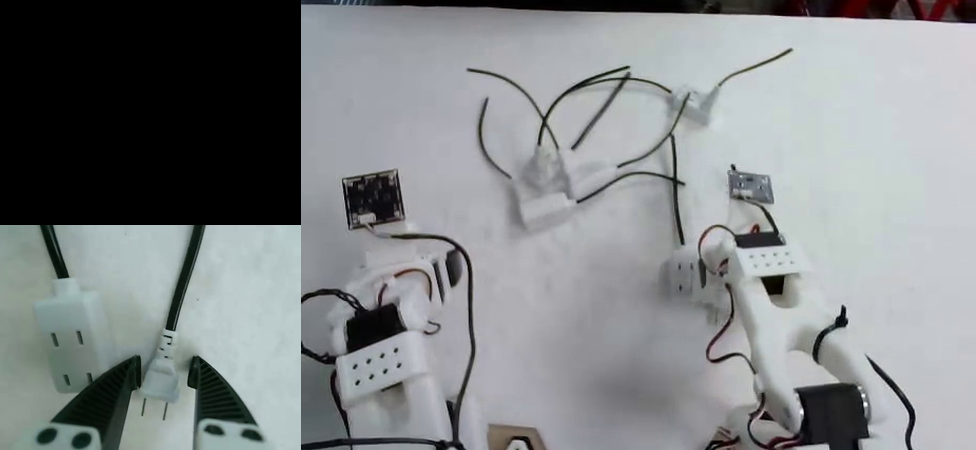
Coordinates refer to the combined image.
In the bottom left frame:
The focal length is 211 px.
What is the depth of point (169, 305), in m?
0.12
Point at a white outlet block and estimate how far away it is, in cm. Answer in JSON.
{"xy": [71, 347], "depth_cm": 12.2}
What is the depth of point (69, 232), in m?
0.11
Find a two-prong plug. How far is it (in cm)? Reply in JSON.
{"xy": [162, 382], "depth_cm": 13.4}
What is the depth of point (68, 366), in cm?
12.6
